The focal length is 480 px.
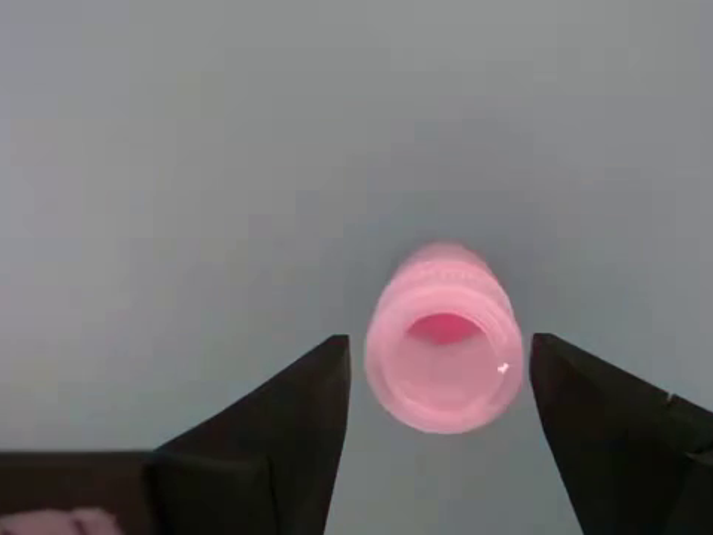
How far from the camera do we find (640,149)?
0.132 meters

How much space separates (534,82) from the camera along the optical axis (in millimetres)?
135

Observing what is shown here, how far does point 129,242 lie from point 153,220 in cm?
1.2

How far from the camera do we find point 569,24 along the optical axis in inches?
5.14

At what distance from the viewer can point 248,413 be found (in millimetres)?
69

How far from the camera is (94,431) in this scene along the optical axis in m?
0.180

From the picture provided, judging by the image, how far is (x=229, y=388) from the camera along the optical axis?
16.8 cm

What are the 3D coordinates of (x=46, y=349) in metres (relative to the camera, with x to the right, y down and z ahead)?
(-0.110, 0.029, 0.178)

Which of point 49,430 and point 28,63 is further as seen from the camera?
point 49,430

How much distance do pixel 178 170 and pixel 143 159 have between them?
0.041 feet

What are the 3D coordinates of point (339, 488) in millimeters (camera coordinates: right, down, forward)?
(-6, 76, 166)

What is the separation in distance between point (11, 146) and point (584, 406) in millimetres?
189

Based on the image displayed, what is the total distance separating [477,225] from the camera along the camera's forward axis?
144 millimetres

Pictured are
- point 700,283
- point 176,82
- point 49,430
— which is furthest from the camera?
point 49,430

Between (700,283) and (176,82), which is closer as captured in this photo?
(700,283)

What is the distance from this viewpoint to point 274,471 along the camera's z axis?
6.0 cm

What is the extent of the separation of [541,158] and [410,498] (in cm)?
11.8
